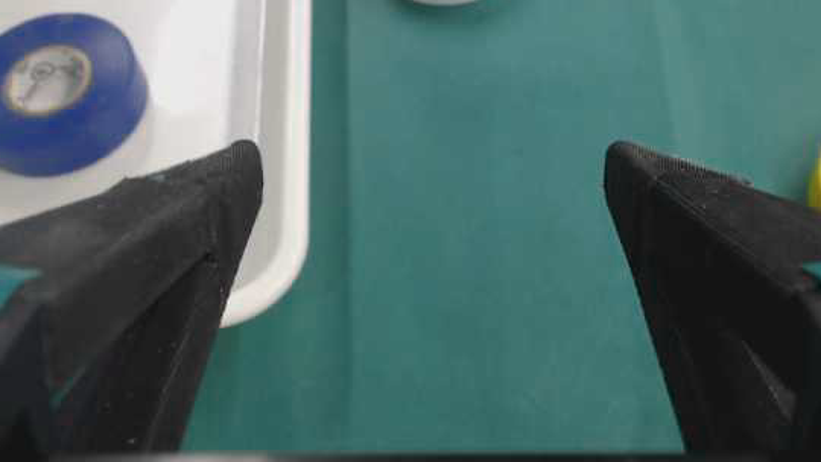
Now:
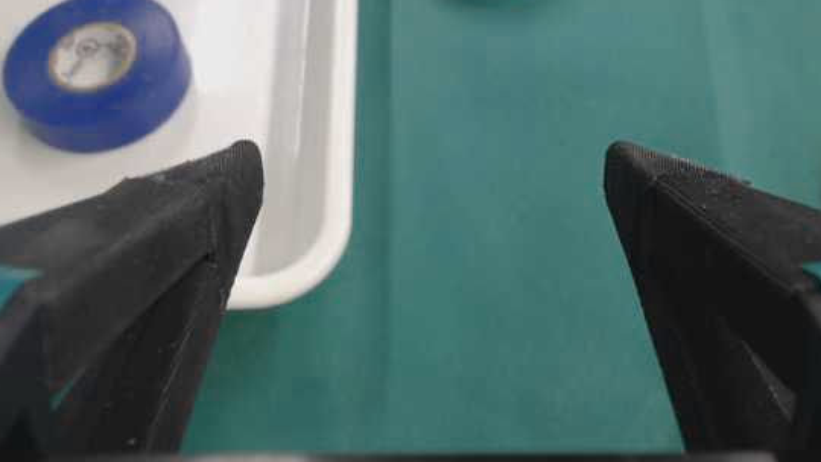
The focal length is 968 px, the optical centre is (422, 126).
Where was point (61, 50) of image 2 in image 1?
[16, 75]
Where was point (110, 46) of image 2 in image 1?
[65, 69]
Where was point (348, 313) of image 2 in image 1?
[310, 329]
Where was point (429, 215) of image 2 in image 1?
[389, 227]
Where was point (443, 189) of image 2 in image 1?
[402, 201]
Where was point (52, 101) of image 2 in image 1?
[7, 125]
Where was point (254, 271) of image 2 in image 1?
hidden
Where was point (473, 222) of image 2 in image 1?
[433, 233]
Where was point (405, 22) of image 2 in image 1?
[360, 36]
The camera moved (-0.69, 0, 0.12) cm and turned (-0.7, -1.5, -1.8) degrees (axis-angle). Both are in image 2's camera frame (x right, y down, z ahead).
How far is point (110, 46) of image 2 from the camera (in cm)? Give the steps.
In image 1: (65, 69)
Lens distortion: small
Corrected for the turn = (65, 69) rotated by (0.7, 1.5, 1.8) degrees = (95, 47)
Disparity in x = 95 - 110 = -15 px
Pixels from centre = 95 - 422 = -327 px
Depth = (focal length × move right - pixels from centre × move ahead) / disparity = (968 × (-0.69) - (-327) × 0.12) / (-15) = (-667.92 - (-39.24)) / (-15) = -628.68 / (-15) = 41.9 cm
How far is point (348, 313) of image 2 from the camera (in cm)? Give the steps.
In image 1: (310, 329)
Lens distortion: small
Corrected for the turn = (310, 329) rotated by (0.7, 1.5, 1.8) degrees = (330, 313)
Disparity in x = 330 - 348 = -18 px
Pixels from centre = 330 - 422 = -92 px
Depth = (focal length × move right - pixels from centre × move ahead) / disparity = (968 × (-0.69) - (-92) × 0.12) / (-18) = (-667.92 - (-11.04)) / (-18) = -656.88 / (-18) = 36.5 cm
